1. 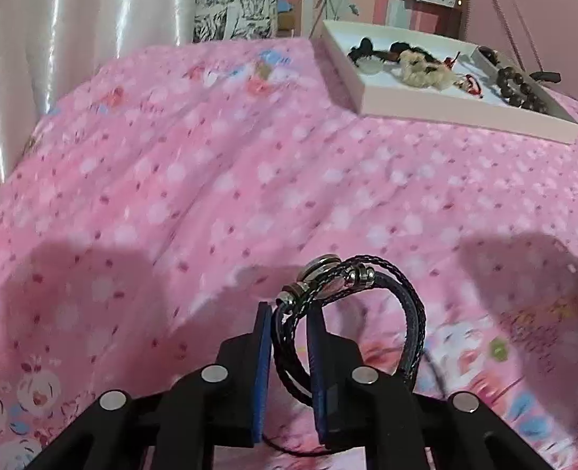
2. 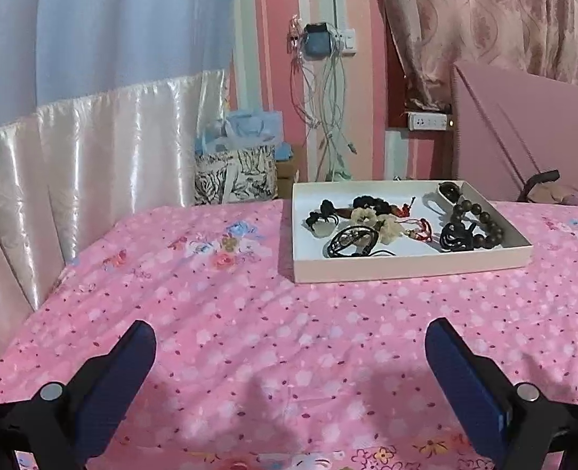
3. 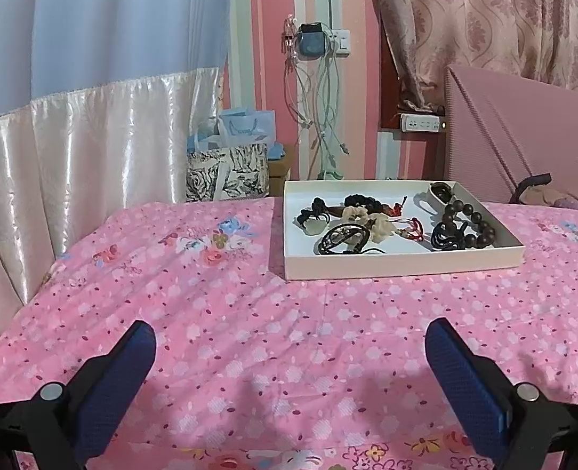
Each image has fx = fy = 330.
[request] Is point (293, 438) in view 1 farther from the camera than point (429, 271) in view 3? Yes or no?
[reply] No.
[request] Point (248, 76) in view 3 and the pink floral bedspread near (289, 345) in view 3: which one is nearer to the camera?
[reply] pink floral bedspread near (289, 345) in view 3
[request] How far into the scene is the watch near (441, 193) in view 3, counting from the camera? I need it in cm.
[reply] 53.6
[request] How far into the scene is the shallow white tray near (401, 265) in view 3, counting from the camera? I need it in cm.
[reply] 37.4
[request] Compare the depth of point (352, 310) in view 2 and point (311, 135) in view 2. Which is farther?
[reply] point (311, 135) in view 2
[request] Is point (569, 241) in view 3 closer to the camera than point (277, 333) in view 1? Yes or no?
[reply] No.
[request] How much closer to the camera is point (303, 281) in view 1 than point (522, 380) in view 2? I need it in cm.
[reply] 10.0
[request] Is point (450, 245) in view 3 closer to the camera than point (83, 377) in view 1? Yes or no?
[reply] No.
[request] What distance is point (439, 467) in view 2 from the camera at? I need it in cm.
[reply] 17.5
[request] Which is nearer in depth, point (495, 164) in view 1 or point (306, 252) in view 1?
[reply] point (306, 252) in view 1
